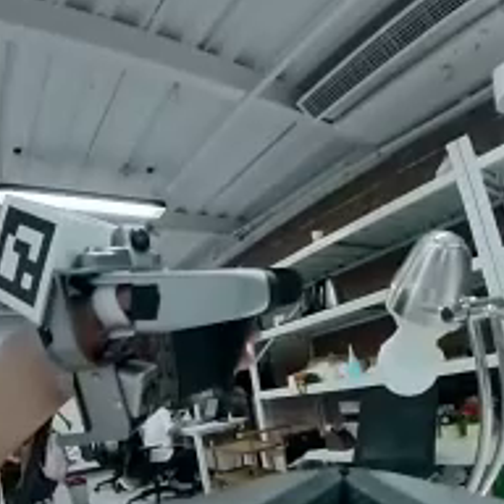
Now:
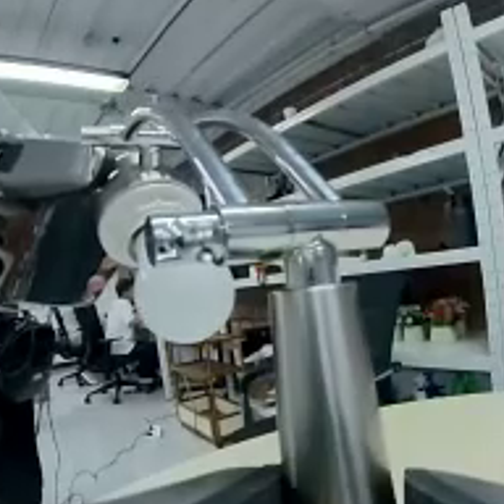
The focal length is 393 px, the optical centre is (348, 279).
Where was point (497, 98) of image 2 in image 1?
[502, 206]
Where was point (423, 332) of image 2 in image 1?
[459, 429]
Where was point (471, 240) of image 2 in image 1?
[495, 346]
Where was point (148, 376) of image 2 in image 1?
[187, 482]
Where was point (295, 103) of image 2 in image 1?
[320, 225]
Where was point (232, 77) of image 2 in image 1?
[256, 195]
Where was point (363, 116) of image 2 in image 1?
[383, 232]
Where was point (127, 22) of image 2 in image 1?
[160, 154]
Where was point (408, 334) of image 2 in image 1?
[445, 433]
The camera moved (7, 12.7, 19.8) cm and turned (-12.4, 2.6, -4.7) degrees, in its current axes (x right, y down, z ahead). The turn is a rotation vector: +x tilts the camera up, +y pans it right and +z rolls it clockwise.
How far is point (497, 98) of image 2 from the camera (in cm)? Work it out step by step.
In image 1: (502, 206)
Lens distortion: too large to triangulate
Depth by eye: about 179.0 cm
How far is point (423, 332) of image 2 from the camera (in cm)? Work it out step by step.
In image 1: (459, 429)
Lens distortion: too large to triangulate
Depth by eye: about 191.2 cm
